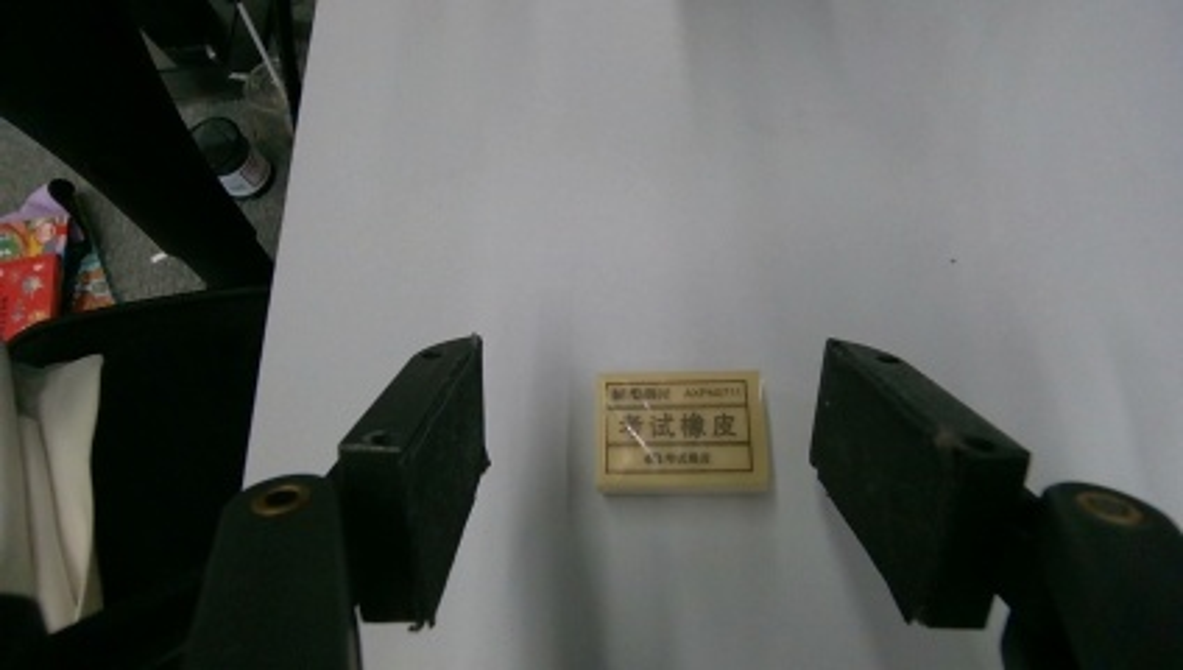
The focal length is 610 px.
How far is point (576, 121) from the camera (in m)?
0.158
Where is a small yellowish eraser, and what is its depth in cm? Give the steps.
Position in the image: (684, 434)
Opposite edges: (598, 432), (765, 432)
Apparent span = 765 - 598 = 167 px
Physical span ~ 3.2 cm
Distance = focal length * physical span / apparent span = 610 * 3.2 / 167 = 11.7 cm
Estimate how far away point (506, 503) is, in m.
0.127
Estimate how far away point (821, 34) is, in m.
0.160
